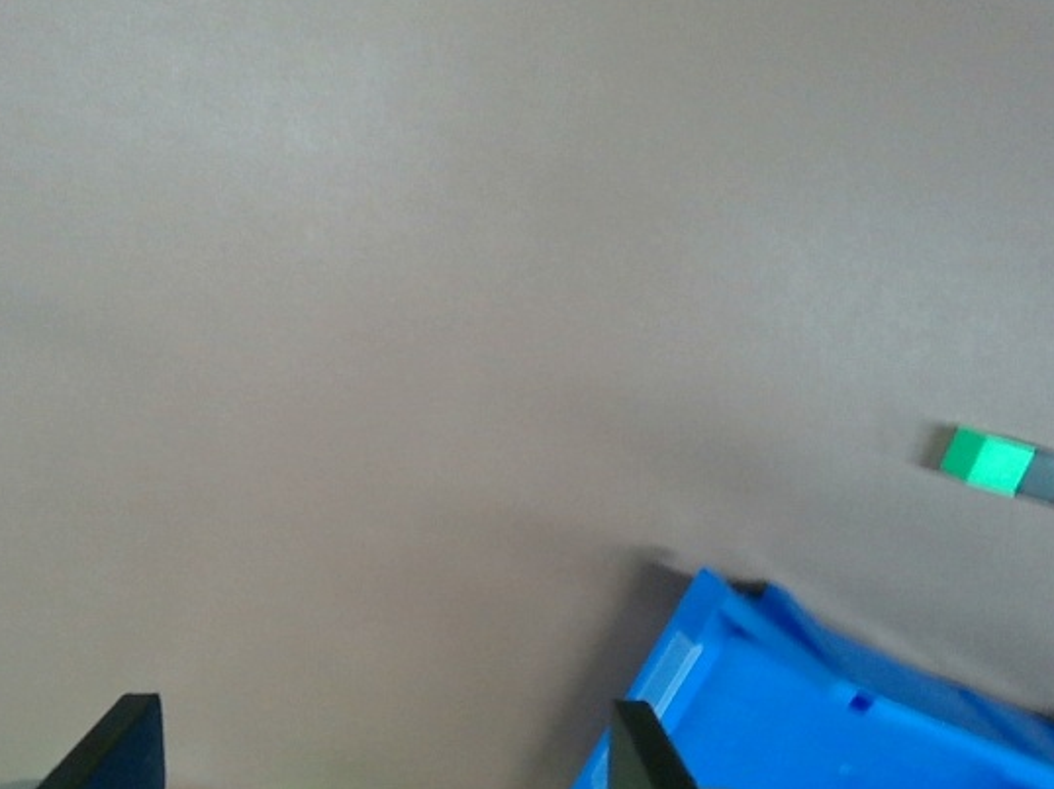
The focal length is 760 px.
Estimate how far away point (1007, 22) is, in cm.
48.3
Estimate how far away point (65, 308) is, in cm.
57.3
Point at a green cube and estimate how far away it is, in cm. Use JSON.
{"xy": [992, 463], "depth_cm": 53.6}
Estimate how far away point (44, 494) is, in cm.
61.4
